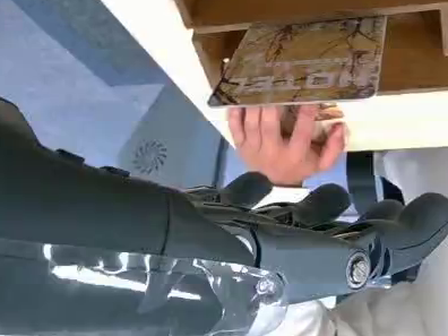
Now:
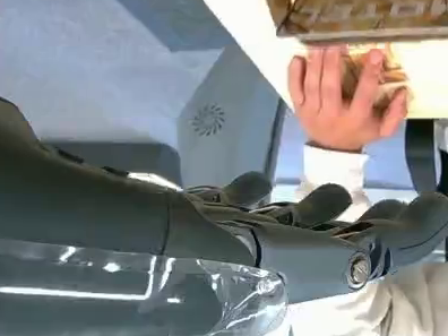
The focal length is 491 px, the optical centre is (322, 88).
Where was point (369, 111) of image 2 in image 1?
[308, 146]
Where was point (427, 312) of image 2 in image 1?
out of view
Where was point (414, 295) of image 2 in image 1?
[358, 324]
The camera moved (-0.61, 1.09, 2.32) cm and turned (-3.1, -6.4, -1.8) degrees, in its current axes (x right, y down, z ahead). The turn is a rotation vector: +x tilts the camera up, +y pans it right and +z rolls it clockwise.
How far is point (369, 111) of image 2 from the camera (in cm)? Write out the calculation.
In image 1: (308, 146)
Lens distortion: small
Corrected for the turn = (308, 146) rotated by (3.1, 6.4, 1.8) degrees = (361, 120)
Shift in y = 120 - 111 = 9 px, too small to triangulate
Depth ≈ 51.2 cm
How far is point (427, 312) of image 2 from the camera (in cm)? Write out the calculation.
In image 1: out of view, so can't triangulate
Depth ≈ 60.0 cm
